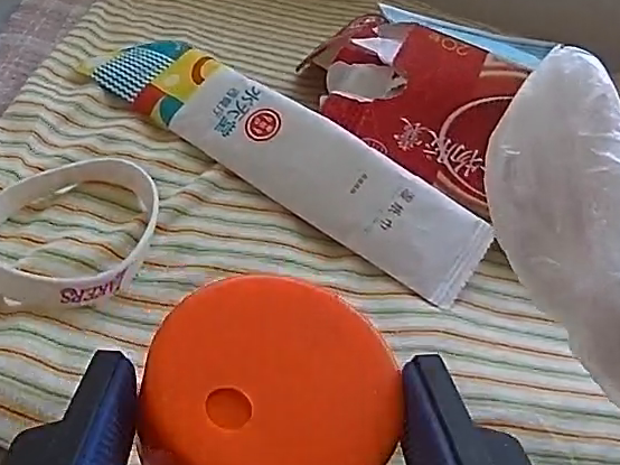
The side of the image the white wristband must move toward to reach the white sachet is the right.
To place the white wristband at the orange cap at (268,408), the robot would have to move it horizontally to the right in the image.
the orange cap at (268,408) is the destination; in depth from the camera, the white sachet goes closer
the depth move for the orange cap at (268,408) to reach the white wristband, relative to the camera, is farther
